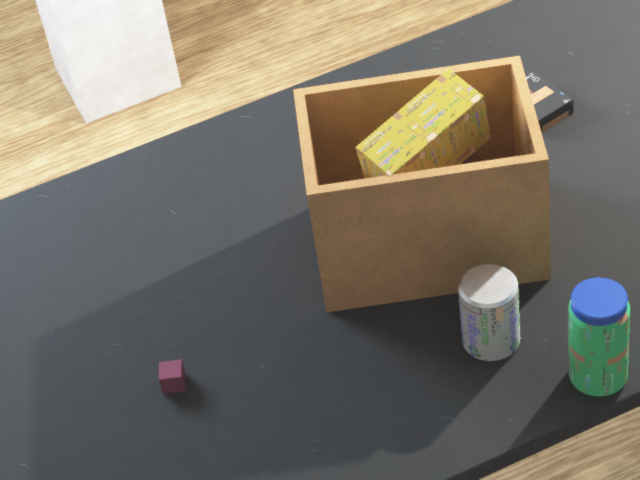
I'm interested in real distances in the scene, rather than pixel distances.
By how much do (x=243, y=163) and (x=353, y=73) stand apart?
0.242 metres

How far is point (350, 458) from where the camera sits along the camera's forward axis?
203.7cm

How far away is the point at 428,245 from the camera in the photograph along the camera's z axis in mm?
2132

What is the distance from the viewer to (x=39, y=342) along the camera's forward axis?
2227 mm

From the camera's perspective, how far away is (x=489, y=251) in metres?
2.151

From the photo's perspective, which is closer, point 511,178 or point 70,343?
point 511,178

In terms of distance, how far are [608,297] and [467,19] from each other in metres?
0.751

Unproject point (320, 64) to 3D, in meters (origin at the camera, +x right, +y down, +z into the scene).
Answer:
(0.001, -0.415, 3.939)

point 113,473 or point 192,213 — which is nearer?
point 113,473

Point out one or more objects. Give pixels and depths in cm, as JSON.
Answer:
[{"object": "jar", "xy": [598, 336], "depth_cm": 197.0}, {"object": "cube", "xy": [172, 376], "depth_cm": 212.0}]

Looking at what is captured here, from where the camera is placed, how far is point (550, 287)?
7.189ft

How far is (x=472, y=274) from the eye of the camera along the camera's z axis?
2074 millimetres

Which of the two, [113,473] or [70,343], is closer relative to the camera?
[113,473]

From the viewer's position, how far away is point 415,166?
2080 millimetres

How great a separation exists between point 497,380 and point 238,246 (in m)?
0.432

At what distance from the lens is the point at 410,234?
6.938 feet

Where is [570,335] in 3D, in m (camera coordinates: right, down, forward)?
(0.302, 0.115, 2.010)

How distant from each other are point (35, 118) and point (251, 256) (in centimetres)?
175.6
